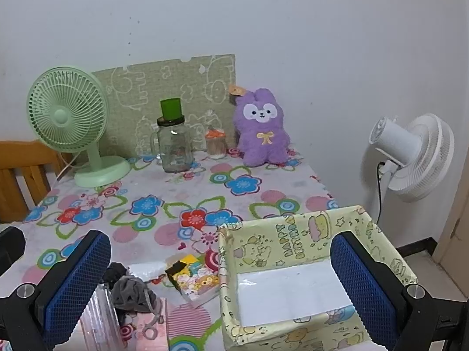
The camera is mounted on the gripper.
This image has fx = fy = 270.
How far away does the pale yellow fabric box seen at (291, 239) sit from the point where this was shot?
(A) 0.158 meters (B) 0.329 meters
B

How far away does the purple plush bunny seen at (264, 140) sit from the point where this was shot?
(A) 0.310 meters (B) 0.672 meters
B

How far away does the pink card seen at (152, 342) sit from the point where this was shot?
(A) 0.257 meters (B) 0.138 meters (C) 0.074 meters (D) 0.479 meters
A

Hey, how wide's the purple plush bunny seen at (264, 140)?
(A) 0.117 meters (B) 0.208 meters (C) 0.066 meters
A

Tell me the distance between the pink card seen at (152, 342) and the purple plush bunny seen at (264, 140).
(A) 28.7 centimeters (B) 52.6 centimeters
B

